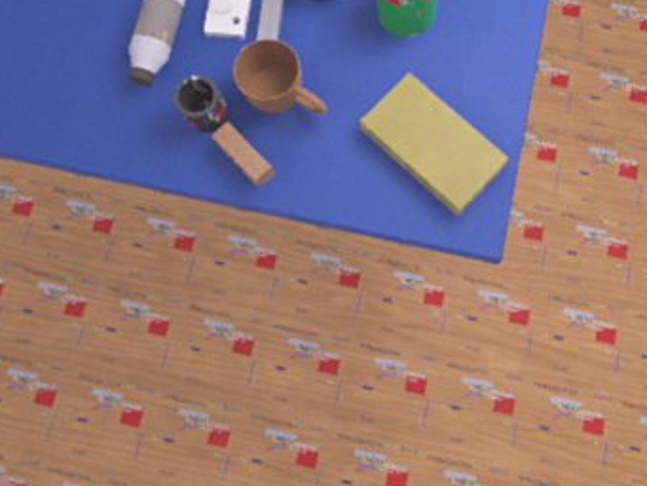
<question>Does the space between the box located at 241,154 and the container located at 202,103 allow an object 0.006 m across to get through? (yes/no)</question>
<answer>Yes</answer>
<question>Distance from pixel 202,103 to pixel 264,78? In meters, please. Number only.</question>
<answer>0.084</answer>
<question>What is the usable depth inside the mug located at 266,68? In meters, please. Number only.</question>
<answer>0.060</answer>
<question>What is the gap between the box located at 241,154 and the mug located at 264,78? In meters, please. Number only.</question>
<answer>0.036</answer>
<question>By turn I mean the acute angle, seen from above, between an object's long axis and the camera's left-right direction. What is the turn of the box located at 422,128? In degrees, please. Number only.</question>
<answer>44</answer>
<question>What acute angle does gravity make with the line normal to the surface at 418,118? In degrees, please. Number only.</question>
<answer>0</answer>
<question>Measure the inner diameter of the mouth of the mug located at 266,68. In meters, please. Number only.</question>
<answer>0.076</answer>
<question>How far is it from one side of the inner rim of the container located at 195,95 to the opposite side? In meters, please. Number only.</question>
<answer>0.042</answer>
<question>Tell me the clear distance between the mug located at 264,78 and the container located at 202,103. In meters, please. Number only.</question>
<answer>0.023</answer>
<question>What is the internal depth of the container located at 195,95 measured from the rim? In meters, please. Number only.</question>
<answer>0.060</answer>
